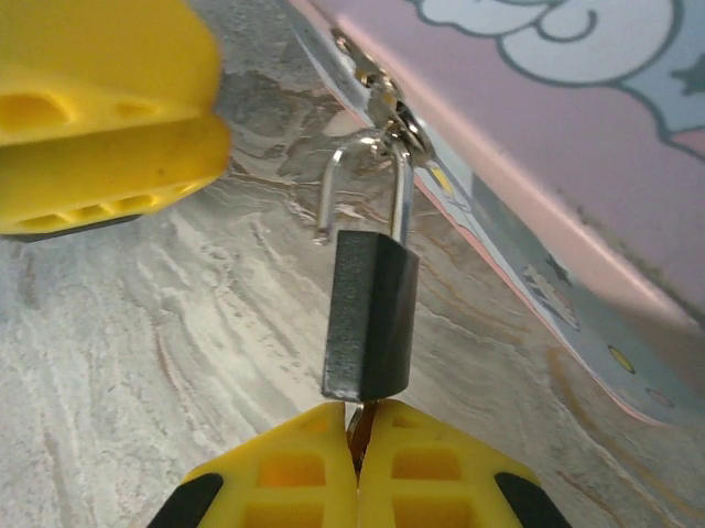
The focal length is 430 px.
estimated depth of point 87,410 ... 161 mm
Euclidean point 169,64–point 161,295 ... 116 mm
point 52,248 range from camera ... 205 mm
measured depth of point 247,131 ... 183 mm
